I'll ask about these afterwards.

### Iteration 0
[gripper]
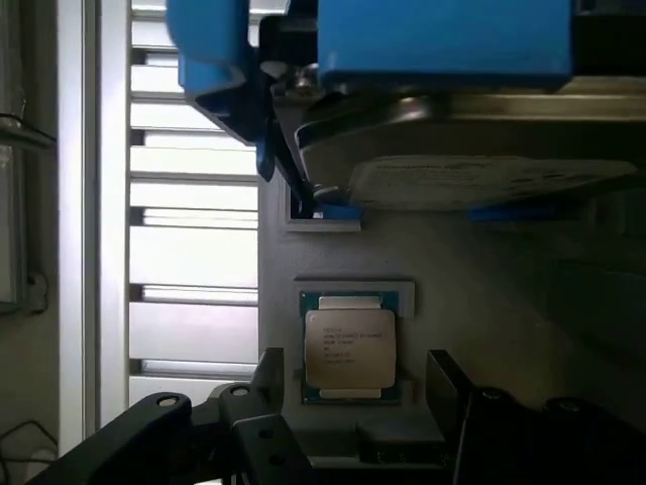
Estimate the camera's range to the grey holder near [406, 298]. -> 186 millimetres

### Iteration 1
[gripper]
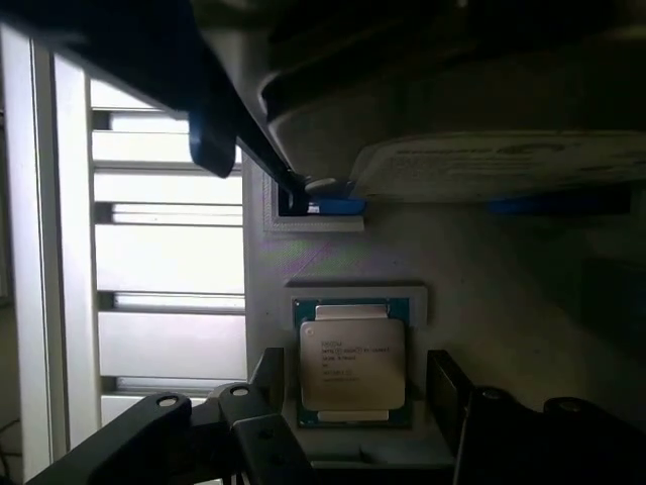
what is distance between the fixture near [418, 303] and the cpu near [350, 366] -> 37 millimetres
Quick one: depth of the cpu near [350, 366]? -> 158 millimetres
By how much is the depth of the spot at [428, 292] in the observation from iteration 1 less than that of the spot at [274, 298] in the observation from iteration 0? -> 28 millimetres
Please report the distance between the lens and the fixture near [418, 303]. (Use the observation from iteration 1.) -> 159 millimetres
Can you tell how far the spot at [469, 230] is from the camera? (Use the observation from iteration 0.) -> 194 millimetres
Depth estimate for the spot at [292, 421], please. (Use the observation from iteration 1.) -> 165 millimetres
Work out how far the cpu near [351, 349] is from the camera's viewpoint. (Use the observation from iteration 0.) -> 184 millimetres
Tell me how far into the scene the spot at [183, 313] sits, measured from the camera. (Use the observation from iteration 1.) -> 179 millimetres
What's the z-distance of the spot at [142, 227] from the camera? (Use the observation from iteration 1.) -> 176 millimetres
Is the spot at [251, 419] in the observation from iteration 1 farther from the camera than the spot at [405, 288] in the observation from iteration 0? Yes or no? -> No
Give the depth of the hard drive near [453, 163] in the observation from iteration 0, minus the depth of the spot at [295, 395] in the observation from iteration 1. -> -88 millimetres
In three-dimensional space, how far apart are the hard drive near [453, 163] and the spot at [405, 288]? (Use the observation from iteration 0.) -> 115 millimetres
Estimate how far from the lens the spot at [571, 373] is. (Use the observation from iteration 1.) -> 170 millimetres
